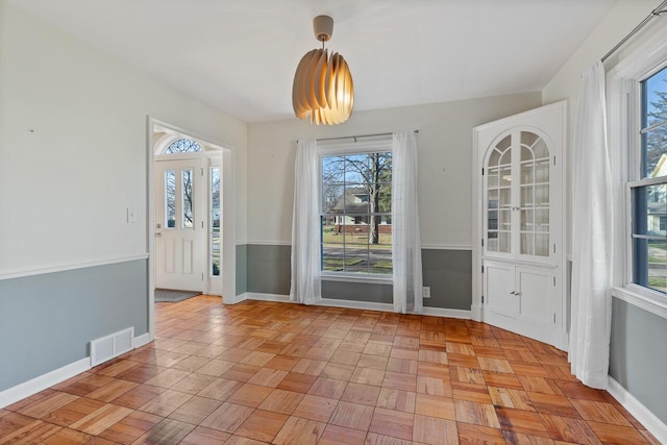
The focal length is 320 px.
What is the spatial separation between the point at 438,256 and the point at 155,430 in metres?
3.10

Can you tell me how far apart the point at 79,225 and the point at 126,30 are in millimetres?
1487

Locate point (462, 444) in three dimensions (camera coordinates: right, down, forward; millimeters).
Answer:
(668, 1152, 1636)

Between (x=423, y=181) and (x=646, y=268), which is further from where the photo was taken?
(x=423, y=181)

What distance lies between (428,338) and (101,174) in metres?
3.24

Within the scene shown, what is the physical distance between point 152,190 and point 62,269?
100cm

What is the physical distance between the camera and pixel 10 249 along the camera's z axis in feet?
6.61

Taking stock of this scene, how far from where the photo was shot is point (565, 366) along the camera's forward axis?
249 cm

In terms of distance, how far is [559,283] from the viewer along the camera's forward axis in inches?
114

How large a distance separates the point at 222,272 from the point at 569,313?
3978 millimetres

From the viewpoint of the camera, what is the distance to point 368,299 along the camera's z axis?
4066 millimetres

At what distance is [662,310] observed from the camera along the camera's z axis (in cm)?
165

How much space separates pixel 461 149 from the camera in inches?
144

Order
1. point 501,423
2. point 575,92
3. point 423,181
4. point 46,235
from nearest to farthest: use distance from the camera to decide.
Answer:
point 501,423 < point 46,235 < point 575,92 < point 423,181

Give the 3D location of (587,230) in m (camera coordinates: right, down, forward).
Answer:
(1.72, 0.06, 2.14)

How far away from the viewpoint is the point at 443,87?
3.31 m

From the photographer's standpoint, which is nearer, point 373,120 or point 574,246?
point 574,246

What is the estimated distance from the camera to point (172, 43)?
244 cm

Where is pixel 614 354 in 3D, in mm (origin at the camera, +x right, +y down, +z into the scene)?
(1852, 873, 2078)

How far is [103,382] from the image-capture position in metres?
2.25

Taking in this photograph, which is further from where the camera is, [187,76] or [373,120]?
[373,120]

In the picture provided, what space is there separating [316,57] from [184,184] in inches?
142

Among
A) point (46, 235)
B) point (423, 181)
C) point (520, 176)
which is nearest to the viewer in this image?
point (46, 235)
